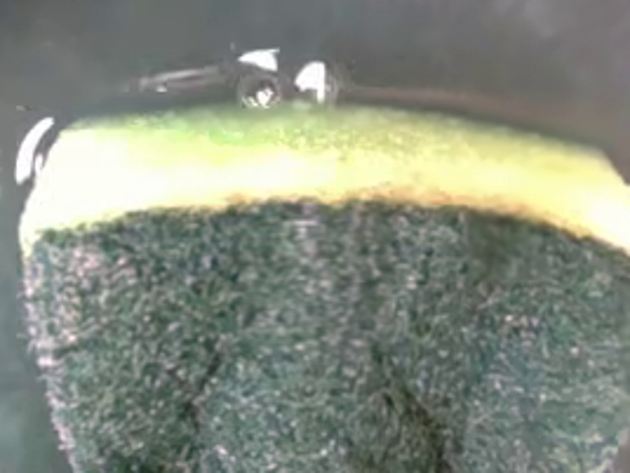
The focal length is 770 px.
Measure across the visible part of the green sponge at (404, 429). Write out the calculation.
Actual size ≈ 5.8 cm
Edge pixels: (57, 429), (628, 429)
Size in the image = 628 - 57 = 571 px
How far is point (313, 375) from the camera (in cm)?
7.0
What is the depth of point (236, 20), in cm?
7.5
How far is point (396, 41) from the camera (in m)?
0.077
